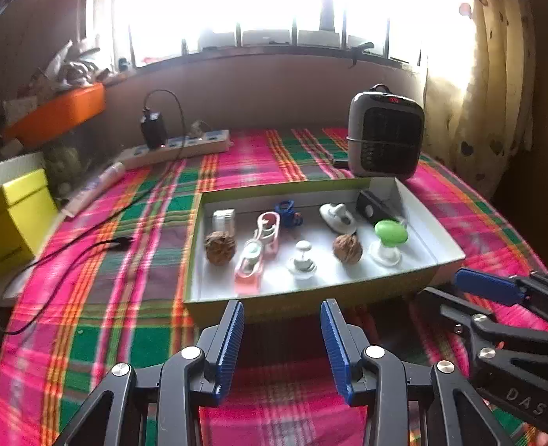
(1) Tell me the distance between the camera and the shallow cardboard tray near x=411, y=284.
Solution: 17.4 cm
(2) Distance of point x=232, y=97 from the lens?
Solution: 54.6 cm
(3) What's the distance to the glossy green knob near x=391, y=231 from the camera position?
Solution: 20.3 cm
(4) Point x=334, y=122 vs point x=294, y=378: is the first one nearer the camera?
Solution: no
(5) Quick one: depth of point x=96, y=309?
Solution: 17.9 cm
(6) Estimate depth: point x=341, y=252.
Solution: 20.4 cm
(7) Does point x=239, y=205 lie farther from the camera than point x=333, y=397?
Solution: yes
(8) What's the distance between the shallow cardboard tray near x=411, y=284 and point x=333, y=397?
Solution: 11.1 cm
